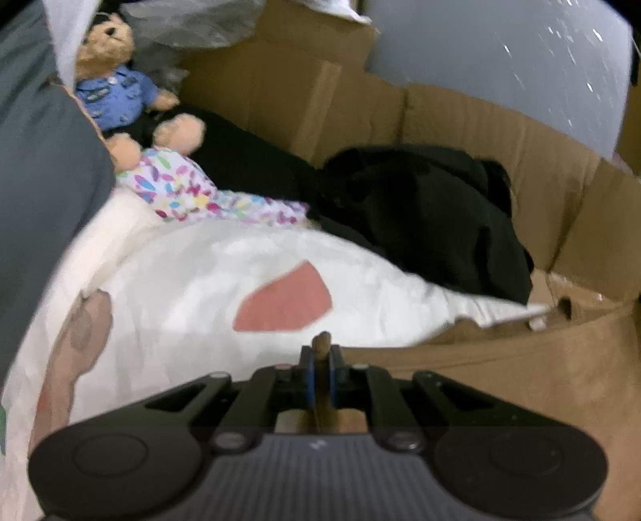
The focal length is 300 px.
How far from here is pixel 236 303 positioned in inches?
8.18

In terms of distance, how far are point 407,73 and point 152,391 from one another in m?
0.466

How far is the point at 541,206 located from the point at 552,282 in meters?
0.126

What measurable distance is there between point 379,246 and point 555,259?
32.8 cm

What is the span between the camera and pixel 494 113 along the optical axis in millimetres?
295

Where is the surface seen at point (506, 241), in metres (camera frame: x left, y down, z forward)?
(-0.227, -0.047, 0.300)

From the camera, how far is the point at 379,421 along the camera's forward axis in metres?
0.067

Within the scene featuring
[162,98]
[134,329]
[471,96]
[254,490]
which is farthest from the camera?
[162,98]

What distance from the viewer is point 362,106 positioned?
0.349 m

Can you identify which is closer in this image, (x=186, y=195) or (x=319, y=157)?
(x=186, y=195)

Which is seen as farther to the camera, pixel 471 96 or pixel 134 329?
pixel 471 96

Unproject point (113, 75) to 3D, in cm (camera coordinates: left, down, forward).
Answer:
(27.1, -27.0, 24.4)

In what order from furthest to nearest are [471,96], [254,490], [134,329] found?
[471,96], [134,329], [254,490]

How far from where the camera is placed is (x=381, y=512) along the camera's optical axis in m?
0.037

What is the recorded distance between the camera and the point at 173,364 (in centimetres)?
17.6

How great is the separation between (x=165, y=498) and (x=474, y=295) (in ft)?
1.104

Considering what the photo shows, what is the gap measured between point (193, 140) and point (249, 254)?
0.230 metres

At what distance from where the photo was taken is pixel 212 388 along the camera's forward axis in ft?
0.275

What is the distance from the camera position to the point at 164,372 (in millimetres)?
172

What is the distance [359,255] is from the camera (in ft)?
0.905

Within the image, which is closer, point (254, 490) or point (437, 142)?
point (254, 490)

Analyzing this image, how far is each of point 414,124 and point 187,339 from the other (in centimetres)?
37.5

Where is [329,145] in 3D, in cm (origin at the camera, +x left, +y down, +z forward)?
(-1.6, -19.9, 40.3)
